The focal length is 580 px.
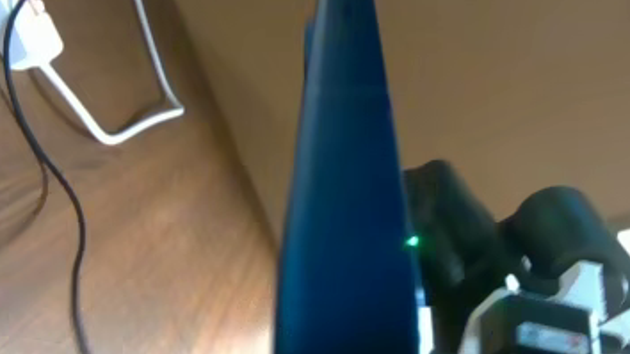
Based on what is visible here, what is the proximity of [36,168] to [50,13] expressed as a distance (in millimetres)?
182

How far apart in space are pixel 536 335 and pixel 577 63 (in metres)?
0.705

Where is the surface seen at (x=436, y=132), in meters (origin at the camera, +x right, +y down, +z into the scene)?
(0.196, -0.071, 0.914)

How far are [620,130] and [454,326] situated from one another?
67.5 cm

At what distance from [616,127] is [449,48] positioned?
0.945 feet

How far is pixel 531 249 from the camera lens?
0.359m

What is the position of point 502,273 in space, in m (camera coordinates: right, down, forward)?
(0.116, 0.059, 0.352)

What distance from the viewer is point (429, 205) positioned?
339mm

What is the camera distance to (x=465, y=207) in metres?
0.340

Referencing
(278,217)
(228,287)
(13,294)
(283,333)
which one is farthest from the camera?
(278,217)

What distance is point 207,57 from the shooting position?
3.107 ft

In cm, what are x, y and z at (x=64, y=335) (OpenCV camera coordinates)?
(-19.0, 12.1, 46.1)

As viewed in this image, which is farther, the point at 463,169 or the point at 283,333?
the point at 463,169

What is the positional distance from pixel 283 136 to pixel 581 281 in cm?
68.5

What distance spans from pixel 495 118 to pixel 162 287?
0.559m

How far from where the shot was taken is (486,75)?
2.872ft

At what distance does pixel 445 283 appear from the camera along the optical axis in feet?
1.122

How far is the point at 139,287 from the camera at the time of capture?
0.579m

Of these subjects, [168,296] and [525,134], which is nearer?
[168,296]

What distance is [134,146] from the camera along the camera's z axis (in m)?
0.653

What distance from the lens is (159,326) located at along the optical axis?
23.14 inches

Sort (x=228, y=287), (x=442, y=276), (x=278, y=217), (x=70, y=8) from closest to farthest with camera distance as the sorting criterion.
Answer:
(x=442, y=276), (x=70, y=8), (x=228, y=287), (x=278, y=217)

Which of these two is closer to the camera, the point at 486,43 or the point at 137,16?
the point at 137,16
